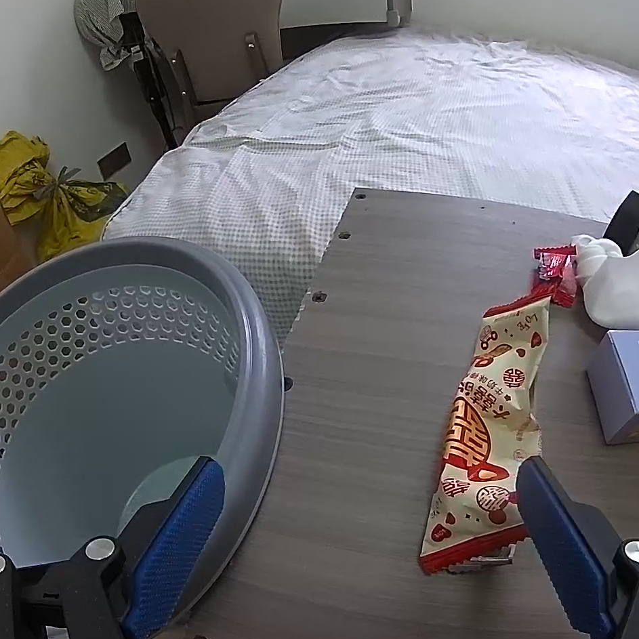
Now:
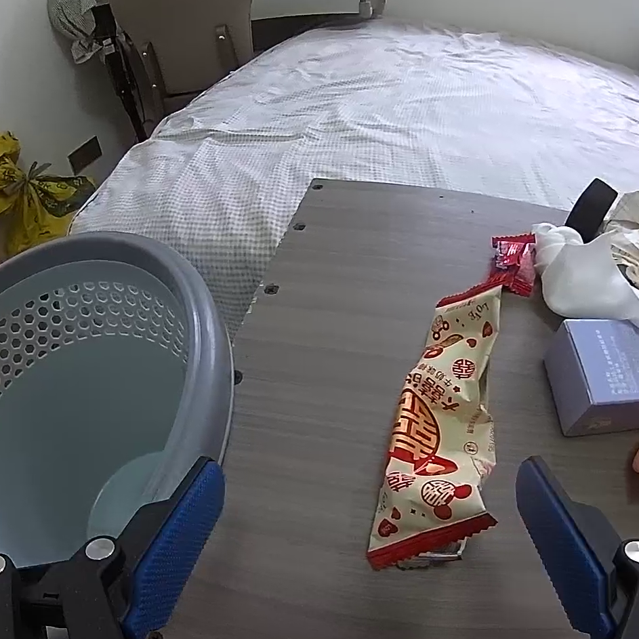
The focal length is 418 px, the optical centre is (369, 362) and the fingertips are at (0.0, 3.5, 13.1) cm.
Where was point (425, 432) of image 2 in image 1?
[477, 439]
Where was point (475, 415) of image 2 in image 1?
[524, 423]
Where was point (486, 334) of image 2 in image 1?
[535, 344]
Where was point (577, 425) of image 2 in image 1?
[620, 434]
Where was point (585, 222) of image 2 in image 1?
[622, 234]
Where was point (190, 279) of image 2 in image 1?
[237, 284]
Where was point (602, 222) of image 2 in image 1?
[638, 234]
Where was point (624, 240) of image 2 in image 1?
out of view
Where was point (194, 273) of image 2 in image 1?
[240, 278]
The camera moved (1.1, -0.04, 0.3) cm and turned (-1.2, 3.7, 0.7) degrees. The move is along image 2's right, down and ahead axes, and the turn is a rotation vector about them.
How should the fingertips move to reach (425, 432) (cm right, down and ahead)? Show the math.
Match in image 1: (477, 439)
Lens distortion: too large to triangulate
Depth ~ 15.9 cm
Right of the camera = (x - centre x) * depth / focal length = (425 - 369) * 15.9 / 418 = 2.1 cm
Down from the camera = (y - centre y) * depth / focal length = (432 - 362) * 15.9 / 418 = 2.7 cm
From the fingertips = (right, down, depth) - fingertips = (2.1, 2.7, 15.9) - (0.0, 3.5, 13.1) = (2.1, -0.8, 2.8) cm
Between the fingers? no
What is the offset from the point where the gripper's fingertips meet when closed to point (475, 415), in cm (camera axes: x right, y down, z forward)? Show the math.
Match in image 1: (524, 423)
Lens distortion: too large to triangulate
Depth ~ 16.3 cm
Right of the camera = (x - centre x) * depth / focal length = (475 - 369) * 16.3 / 418 = 4.1 cm
Down from the camera = (y - centre y) * depth / focal length = (415 - 362) * 16.3 / 418 = 2.1 cm
From the fingertips = (right, down, depth) - fingertips = (4.1, 2.1, 16.3) - (0.0, 3.5, 13.1) = (4.1, -1.4, 3.2) cm
Between the fingers? no
